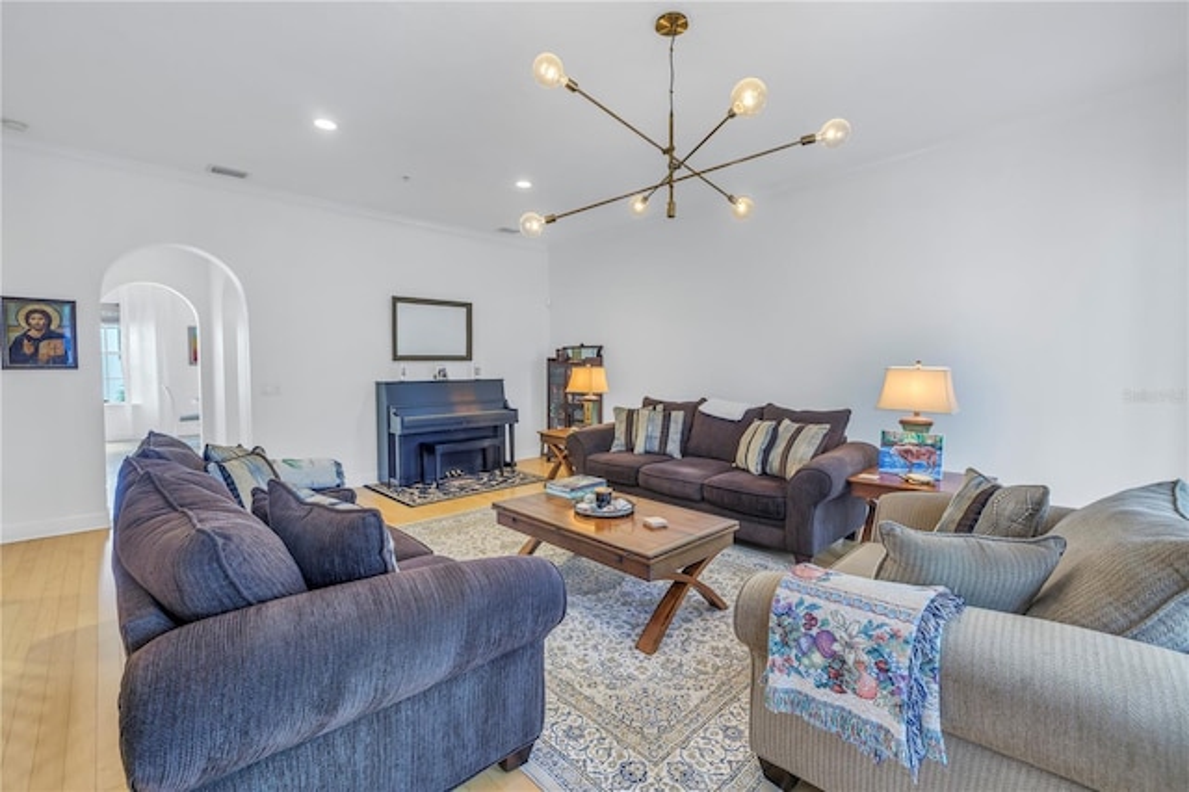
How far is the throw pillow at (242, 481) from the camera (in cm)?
252.7
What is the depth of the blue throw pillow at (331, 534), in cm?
144.0
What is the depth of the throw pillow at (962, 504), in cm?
191.5
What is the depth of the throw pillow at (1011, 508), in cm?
170.6
